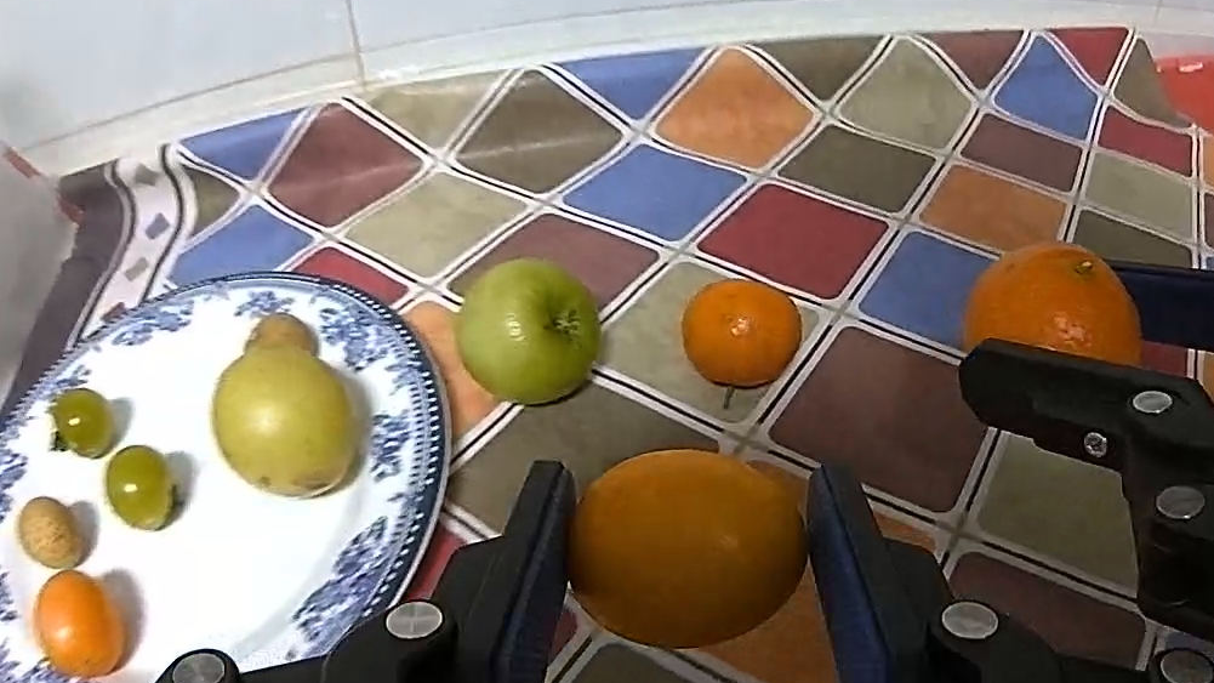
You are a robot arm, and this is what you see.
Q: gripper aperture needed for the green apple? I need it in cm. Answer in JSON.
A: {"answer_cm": 4.9}
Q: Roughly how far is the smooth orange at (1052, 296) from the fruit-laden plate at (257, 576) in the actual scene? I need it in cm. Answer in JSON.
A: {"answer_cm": 23.6}
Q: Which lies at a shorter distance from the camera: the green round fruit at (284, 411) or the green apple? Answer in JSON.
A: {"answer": "green round fruit"}
